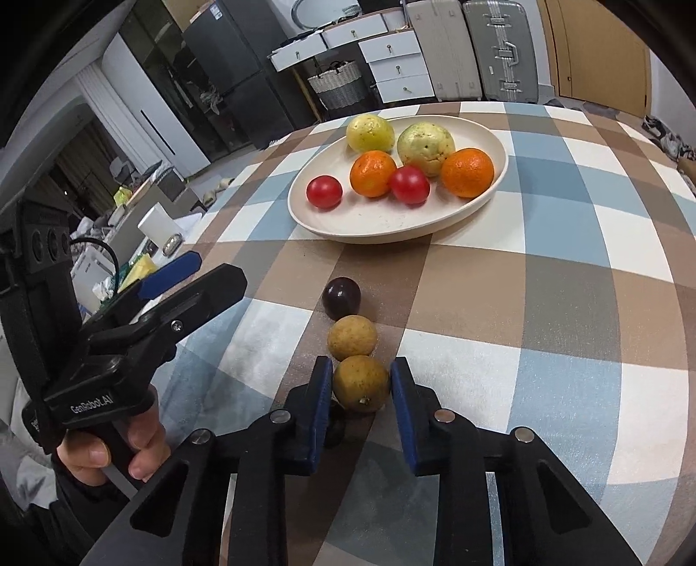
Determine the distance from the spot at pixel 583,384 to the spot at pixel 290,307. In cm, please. roughly 19.2 cm
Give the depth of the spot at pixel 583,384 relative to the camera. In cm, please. roughly 9.5 cm
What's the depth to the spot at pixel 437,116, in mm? roughly 226 mm
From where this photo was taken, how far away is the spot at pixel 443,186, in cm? roughly 19.7 cm
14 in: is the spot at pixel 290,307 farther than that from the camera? no
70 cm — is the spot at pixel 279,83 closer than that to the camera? no
